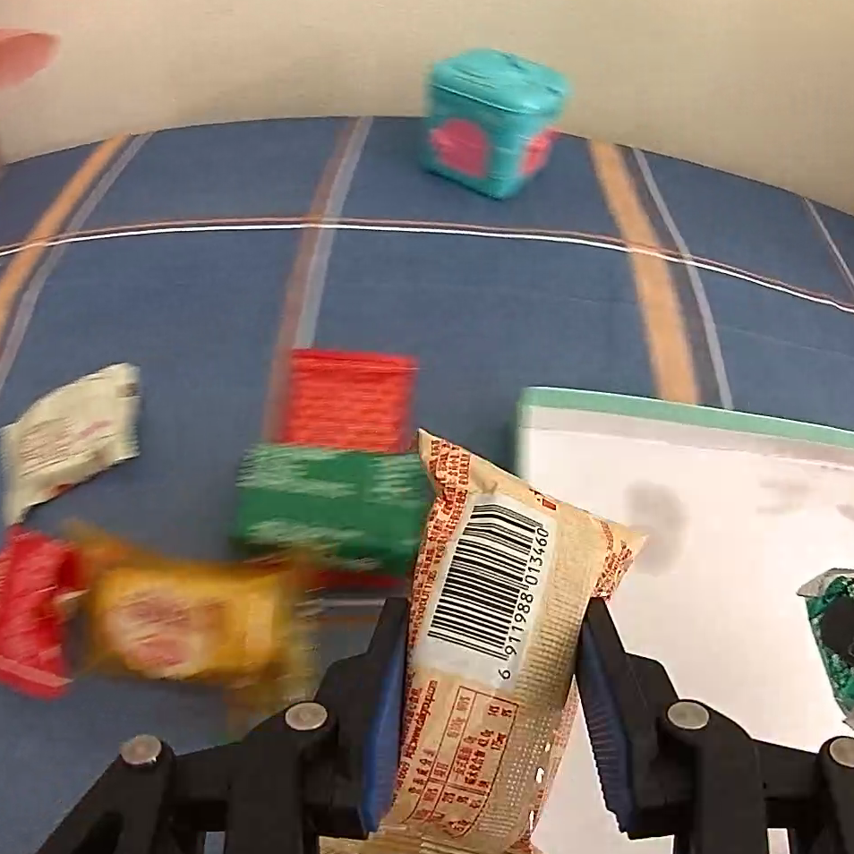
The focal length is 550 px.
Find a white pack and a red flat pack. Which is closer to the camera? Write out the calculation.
White pack: pixel (67, 440), depth ≈ 20.4 cm
Red flat pack: pixel (349, 396), depth ≈ 25.1 cm
Compare the depths: 20.4 < 25.1
Closer to the camera: white pack
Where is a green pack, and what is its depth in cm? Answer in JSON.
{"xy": [331, 503], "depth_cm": 19.6}
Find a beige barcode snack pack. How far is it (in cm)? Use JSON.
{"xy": [501, 637], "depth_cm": 10.6}
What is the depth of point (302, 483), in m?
0.197
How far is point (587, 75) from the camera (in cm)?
38.7
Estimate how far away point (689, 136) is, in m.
0.435
